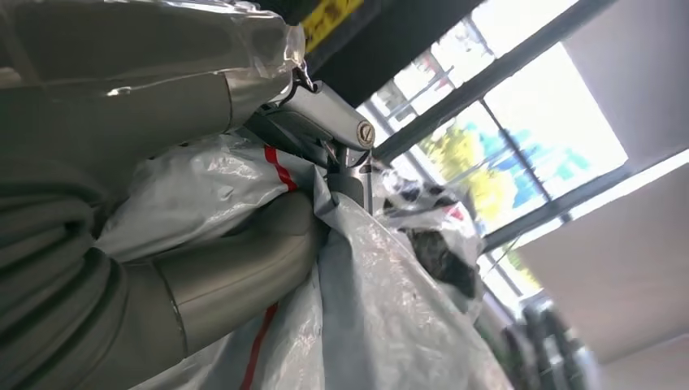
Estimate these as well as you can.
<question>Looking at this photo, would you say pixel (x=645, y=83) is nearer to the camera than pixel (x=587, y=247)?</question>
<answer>Yes.</answer>
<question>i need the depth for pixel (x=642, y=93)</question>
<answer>Around 1.84m.</answer>
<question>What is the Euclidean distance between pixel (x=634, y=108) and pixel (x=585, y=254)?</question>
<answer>Around 0.88m.</answer>
